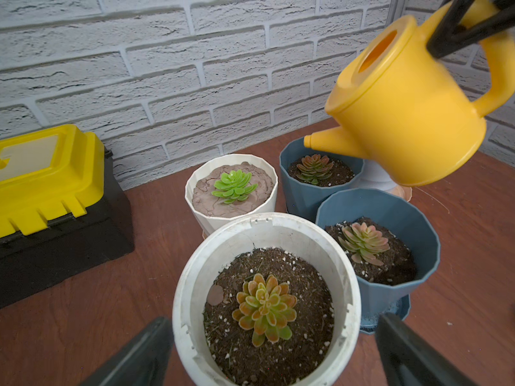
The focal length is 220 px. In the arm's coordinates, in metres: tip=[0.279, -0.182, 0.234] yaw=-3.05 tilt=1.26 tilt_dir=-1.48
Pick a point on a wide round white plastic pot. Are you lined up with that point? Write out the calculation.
Wide round white plastic pot: pixel (284, 231)
Going straight down, the gripper lands at: (277, 377)
Gap right in the picture ≈ 0.010 m
Gap up in the picture ≈ 0.129 m
Picture right, in the arm's axes = (cos(yaw), sin(yaw)) = (cos(-3.05), sin(-3.05)) = (-0.996, -0.091)
Picture up, in the arm's axes = (-sin(yaw), cos(yaw)) = (0.091, -0.996)
Move = gap right × picture right + gap up × picture up = 0.010 × (-0.996, -0.091) + 0.129 × (0.091, -0.996) = (0.002, -0.129) m
Target = tip + move = (0.279, -0.182) + (0.002, -0.129) = (0.281, -0.311) m
Length of the move = √(0.002² + (-0.129)²) = 0.129 m
Lined up (within 0.02 m)? 0.129 ≥ 0.02, so no
